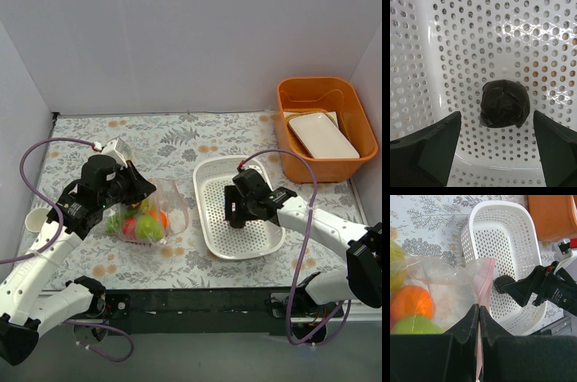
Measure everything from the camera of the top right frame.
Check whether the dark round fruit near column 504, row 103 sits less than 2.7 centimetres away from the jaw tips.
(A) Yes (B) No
A
